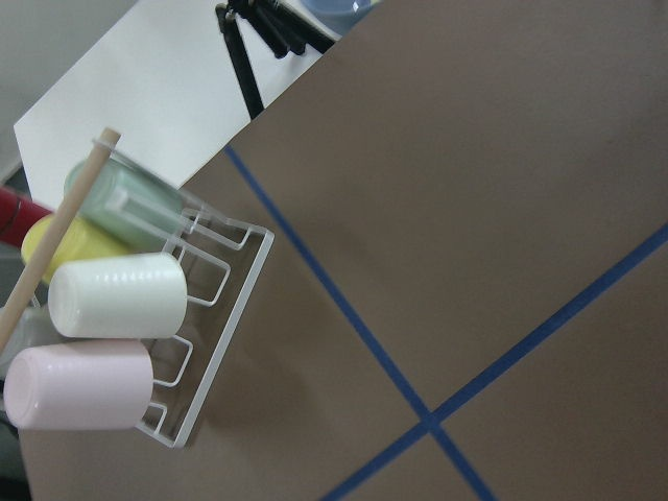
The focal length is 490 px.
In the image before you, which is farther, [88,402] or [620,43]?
[620,43]

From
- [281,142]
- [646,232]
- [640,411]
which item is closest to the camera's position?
[640,411]

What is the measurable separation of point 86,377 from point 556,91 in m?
0.429

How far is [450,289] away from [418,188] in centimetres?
9.4

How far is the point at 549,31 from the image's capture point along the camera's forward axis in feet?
1.376

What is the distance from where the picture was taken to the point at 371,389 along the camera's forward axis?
0.398 m

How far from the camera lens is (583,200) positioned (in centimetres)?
37.6

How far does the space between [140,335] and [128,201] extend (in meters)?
0.110

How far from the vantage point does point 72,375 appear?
340mm

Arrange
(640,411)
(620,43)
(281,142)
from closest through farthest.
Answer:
(640,411) < (620,43) < (281,142)

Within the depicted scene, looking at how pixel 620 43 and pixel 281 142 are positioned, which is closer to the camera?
pixel 620 43

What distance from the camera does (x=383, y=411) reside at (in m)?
0.390

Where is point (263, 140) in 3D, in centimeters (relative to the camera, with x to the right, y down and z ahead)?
(-7.2, -11.5, 49.3)

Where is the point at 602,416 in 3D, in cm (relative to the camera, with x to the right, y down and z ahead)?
(18.7, 11.4, 33.7)

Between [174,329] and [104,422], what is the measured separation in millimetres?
82

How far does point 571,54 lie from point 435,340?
26.6cm

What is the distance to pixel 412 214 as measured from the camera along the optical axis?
1.383ft

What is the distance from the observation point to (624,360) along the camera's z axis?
13.43 inches

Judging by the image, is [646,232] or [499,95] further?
[499,95]

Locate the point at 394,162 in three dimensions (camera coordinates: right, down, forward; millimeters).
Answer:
(54, -83, 440)

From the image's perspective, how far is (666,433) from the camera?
322 millimetres

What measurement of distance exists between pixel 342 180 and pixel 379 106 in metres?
0.078

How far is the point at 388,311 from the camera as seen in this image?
409mm
